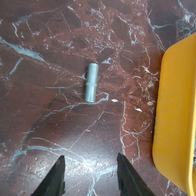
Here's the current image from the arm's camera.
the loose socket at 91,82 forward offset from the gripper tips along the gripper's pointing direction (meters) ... 0.07
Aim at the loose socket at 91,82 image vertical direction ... up
